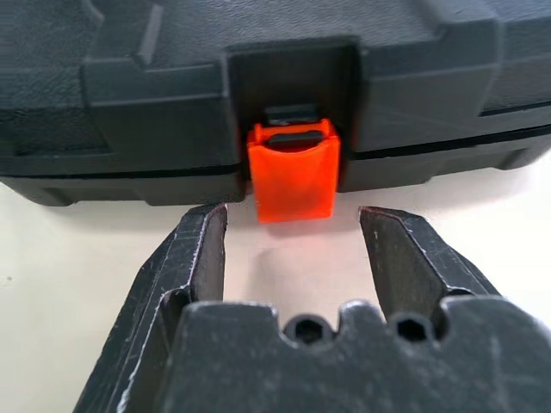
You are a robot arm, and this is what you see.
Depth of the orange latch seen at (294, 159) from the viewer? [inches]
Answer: Its depth is about 3.8in.
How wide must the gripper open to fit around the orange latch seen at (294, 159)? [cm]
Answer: I'd say 2.5cm.
